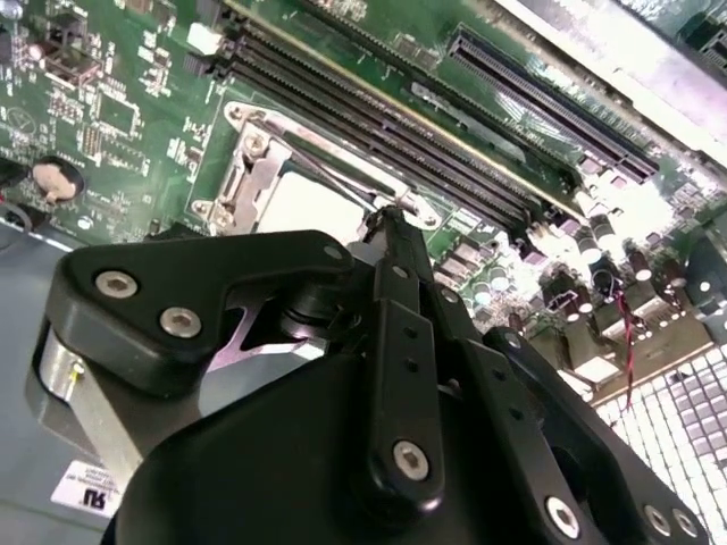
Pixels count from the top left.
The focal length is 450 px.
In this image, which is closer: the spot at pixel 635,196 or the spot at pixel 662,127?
the spot at pixel 662,127

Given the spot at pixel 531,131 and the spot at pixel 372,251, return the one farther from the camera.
the spot at pixel 531,131

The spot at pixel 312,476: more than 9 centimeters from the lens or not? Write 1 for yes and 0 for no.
0

